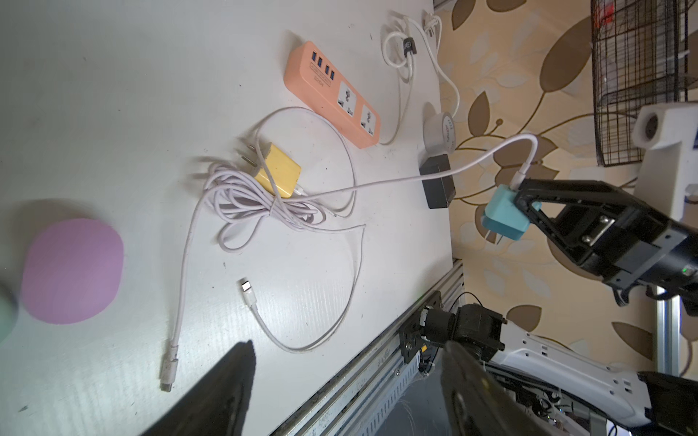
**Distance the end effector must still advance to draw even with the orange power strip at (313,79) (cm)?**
around 26.1 cm

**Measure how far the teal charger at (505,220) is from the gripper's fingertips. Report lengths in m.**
around 0.254 m

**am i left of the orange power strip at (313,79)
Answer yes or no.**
no

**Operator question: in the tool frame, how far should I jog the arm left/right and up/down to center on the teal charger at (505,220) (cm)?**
17.6 cm right; 3.7 cm down

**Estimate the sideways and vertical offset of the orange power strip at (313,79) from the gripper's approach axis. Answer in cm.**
4.0 cm left; 9.5 cm up

